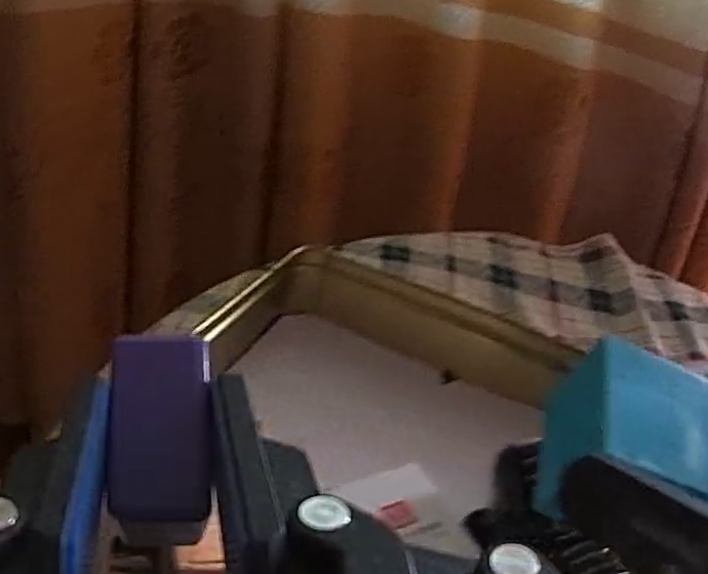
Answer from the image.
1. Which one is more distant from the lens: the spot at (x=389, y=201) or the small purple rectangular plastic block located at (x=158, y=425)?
The spot at (x=389, y=201) is farther.
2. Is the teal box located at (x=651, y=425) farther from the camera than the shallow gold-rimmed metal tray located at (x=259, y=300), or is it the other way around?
Probably the shallow gold-rimmed metal tray.
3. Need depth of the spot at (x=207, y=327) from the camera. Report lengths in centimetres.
25.9 cm.
